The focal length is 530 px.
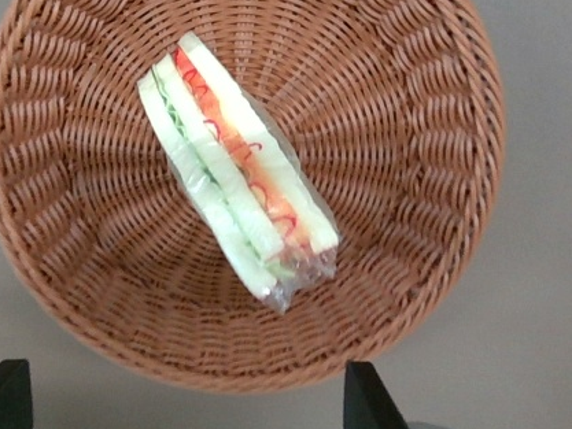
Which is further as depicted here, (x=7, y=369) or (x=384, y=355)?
(x=384, y=355)

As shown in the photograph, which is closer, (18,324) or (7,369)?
(7,369)

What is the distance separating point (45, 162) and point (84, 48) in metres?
0.073

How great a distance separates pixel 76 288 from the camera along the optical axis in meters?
0.322

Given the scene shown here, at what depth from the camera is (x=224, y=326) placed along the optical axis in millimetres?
359

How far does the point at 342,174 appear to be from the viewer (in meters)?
0.345

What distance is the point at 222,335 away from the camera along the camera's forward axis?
0.355 meters

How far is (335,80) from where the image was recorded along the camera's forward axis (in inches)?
12.84

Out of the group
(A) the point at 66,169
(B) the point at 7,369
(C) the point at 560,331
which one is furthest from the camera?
(C) the point at 560,331

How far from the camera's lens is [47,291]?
30.4 centimetres

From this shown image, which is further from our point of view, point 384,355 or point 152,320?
point 384,355

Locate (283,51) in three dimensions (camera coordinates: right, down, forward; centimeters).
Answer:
(-0.2, -9.8, 31.7)

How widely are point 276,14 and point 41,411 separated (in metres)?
0.331

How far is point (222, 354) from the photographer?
0.346 meters

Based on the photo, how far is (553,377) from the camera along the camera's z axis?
0.420 metres

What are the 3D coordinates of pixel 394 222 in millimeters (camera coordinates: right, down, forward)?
(69, 5, 353)

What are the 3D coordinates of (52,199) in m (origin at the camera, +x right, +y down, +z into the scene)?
(-0.146, -0.009, 0.319)

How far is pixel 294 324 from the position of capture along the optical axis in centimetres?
36.0

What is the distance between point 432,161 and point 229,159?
0.451 feet

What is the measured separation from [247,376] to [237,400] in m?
0.074

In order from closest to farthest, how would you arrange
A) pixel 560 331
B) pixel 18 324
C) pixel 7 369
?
pixel 7 369, pixel 18 324, pixel 560 331

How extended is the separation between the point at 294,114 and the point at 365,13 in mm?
72

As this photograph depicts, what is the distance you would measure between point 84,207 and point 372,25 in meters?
0.214
